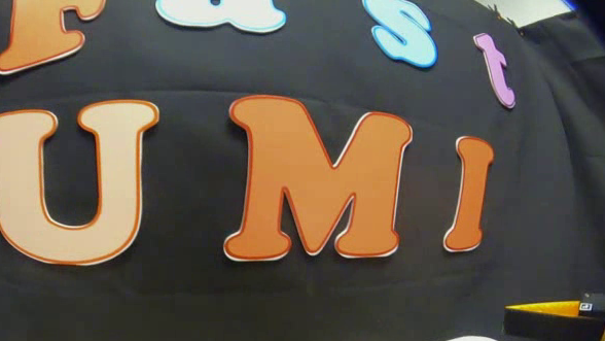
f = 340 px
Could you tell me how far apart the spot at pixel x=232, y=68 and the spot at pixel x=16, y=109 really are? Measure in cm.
I get 36 centimeters.

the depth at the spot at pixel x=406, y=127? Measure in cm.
I'd estimate 66 centimeters.

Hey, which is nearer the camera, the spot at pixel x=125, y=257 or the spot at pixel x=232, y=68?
The spot at pixel x=125, y=257 is in front.

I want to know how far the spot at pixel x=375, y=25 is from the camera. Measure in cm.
Close to 70 centimeters.

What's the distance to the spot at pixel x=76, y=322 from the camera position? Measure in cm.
About 39 centimeters from the camera.

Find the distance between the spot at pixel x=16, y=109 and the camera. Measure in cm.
Maybe 37 centimeters.

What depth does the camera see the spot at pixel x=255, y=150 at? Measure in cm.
It's 52 centimeters away.

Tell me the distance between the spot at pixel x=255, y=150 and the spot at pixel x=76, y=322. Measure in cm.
It comes to 45 centimeters.

